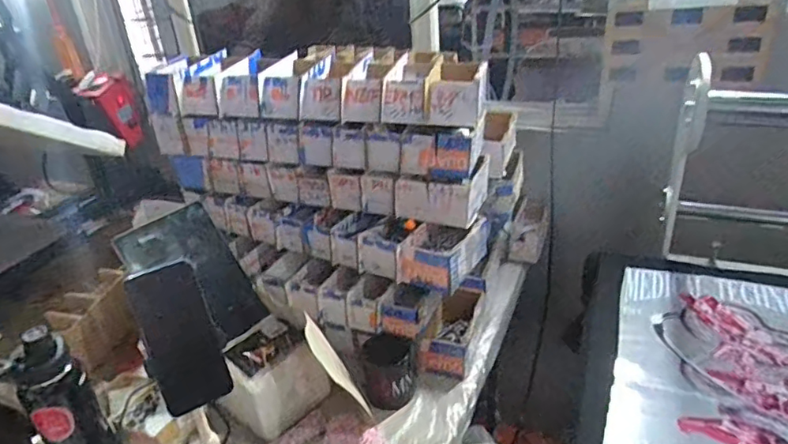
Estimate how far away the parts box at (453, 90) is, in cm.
99.9
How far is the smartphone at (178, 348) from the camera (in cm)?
65.6
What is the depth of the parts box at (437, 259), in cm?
98.0
